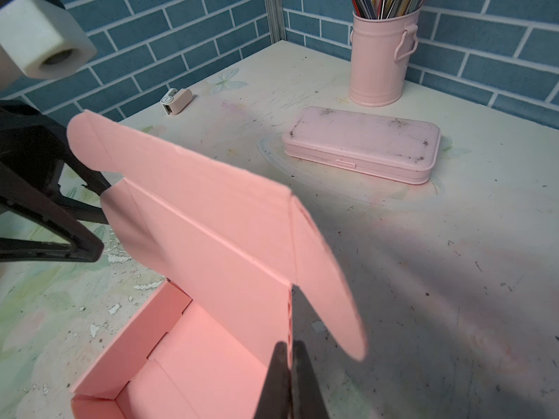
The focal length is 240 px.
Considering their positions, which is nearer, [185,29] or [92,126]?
[92,126]

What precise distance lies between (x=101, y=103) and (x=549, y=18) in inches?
30.80

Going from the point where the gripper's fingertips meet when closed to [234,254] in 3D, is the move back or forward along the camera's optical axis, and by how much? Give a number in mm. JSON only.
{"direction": "forward", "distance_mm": 18}

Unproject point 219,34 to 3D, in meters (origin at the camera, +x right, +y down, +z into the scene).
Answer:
(-0.153, -0.420, 0.631)

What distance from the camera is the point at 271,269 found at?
0.099 metres

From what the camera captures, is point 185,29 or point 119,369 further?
point 185,29

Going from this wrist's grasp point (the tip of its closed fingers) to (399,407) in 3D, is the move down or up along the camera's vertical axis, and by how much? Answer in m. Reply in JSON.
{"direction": "down", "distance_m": 0.088}

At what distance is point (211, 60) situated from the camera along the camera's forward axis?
651 mm

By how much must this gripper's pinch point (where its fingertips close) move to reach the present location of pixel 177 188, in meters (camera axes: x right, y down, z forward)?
(-0.050, -0.063, 0.021)

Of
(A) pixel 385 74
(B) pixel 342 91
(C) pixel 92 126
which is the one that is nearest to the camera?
(C) pixel 92 126

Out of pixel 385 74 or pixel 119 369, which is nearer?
pixel 119 369

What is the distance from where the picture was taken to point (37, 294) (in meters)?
0.297

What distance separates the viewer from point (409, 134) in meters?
0.307

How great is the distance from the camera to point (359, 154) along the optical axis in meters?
0.305

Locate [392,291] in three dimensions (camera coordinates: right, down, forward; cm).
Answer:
(11.1, 7.5, 22.5)

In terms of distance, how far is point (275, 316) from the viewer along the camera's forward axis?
0.401 feet

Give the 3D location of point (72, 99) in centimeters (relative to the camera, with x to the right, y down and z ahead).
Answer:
(-43.6, -21.7, 52.6)

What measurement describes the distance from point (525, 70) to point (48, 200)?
0.553m

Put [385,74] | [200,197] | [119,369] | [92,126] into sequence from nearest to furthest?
[200,197] < [92,126] < [119,369] < [385,74]

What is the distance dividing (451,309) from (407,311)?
3.8 centimetres

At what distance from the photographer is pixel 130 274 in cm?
29.0

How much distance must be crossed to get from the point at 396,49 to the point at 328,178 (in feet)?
0.666

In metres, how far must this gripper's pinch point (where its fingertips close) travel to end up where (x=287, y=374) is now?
0.020

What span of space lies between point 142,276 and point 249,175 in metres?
0.273

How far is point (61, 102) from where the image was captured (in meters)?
0.517

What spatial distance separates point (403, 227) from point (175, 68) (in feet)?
2.068

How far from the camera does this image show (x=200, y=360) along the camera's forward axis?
0.711 feet
